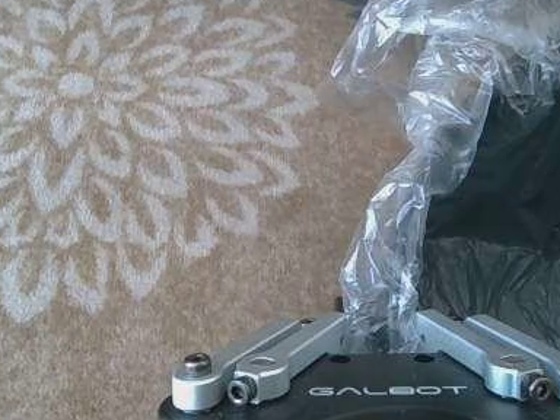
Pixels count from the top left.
- What's the z-distance of the surface at (x=359, y=196) from the camera?
[A] 96.5 centimetres
[B] 52.6 centimetres
- B
- What's the z-distance of the surface at (x=323, y=82) from the camera?
[A] 242.1 centimetres
[B] 58.1 centimetres
[C] 118.6 centimetres
[D] 28.5 centimetres
- B
- What's the z-distance of the surface at (x=266, y=238) from the camera?
[A] 88.6 centimetres
[B] 28.1 centimetres
[C] 49.9 centimetres
- C
- What's the z-distance of the surface at (x=213, y=199) from the camera?
[A] 51.1 centimetres
[B] 33.6 centimetres
- A
